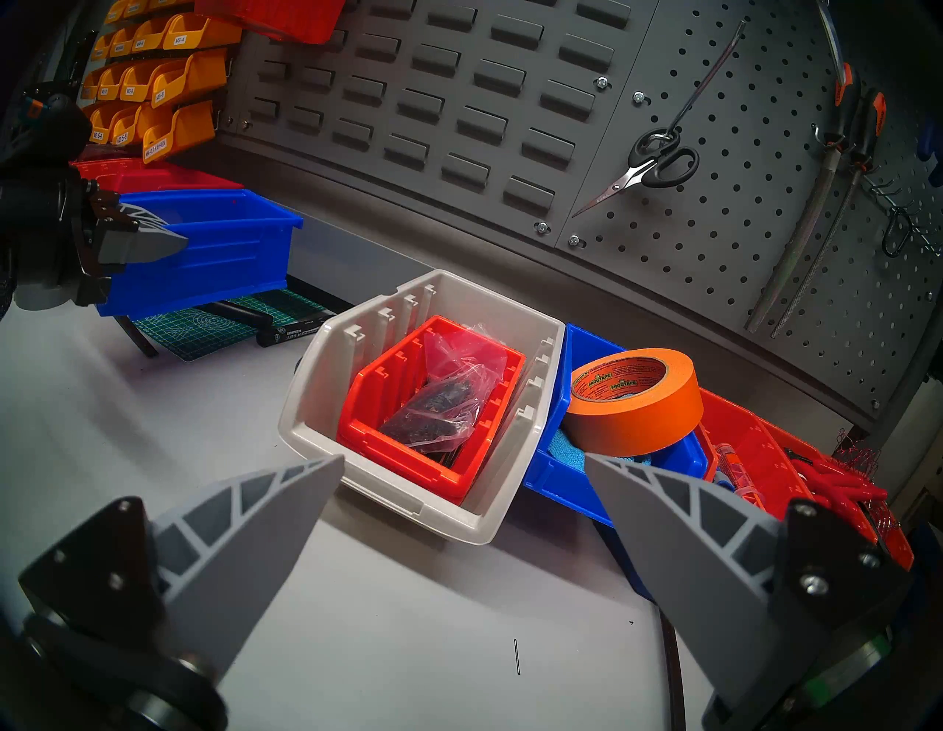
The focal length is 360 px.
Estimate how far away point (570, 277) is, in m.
0.39
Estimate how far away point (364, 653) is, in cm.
19.2
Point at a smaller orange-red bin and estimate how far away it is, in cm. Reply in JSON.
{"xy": [394, 377], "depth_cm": 27.8}
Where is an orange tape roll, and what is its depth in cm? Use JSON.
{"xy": [636, 399], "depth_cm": 24.1}
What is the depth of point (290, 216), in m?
0.34
